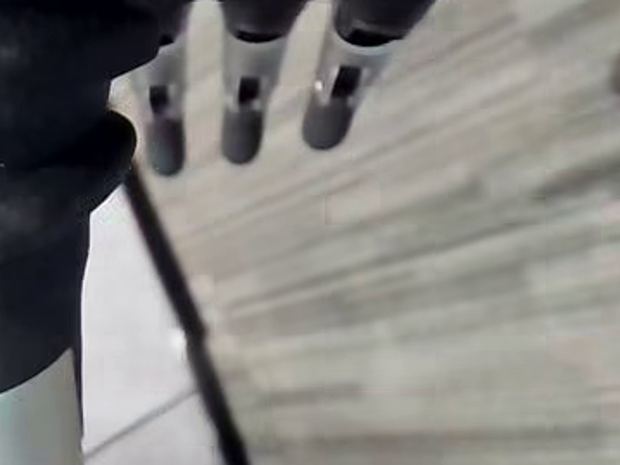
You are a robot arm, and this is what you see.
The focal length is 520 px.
the surface at (475, 180) or the surface at (130, 458) nearer to camera Answer: the surface at (475, 180)
Estimate the distance between the camera and the surface at (382, 116). Give it in cm. Roughly is fine. Answer: 61 cm
camera to the surface at (358, 90) distance pls
Give it in cm. Roughly is fine. Answer: 17 cm
camera to the surface at (291, 408) distance pls
Give it in cm. Roughly is fine. Answer: 80 cm
distance from camera to the surface at (477, 310), in cm? Roughly is fine. Answer: 62 cm
Check whether the distance from the camera to the surface at (531, 42) is below 100 cm. Answer: yes
What's the spatial distance between the surface at (358, 90) and the surface at (291, 408), in cm? Roughly is fine. Answer: 70 cm
need distance the surface at (477, 310) to the surface at (382, 116)
Give it in cm. Roughly is fine. Answer: 23 cm
